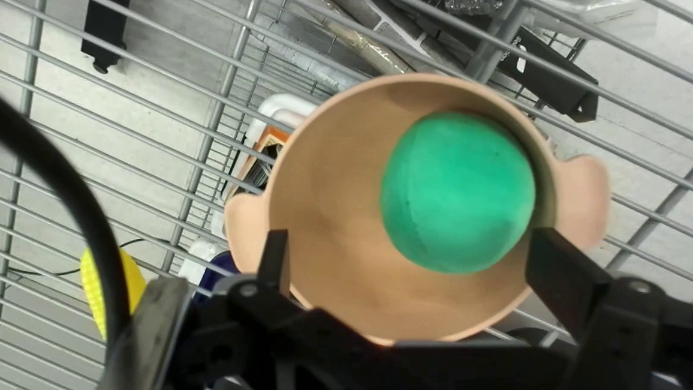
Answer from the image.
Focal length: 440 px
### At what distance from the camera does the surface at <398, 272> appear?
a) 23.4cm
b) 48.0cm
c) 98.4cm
a)

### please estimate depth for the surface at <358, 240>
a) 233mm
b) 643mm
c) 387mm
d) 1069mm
a)

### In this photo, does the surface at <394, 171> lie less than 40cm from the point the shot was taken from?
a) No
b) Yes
b)

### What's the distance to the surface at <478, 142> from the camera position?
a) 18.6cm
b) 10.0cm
a)

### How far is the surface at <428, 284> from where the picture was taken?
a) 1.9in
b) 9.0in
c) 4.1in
b)

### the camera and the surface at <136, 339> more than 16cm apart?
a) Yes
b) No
b)

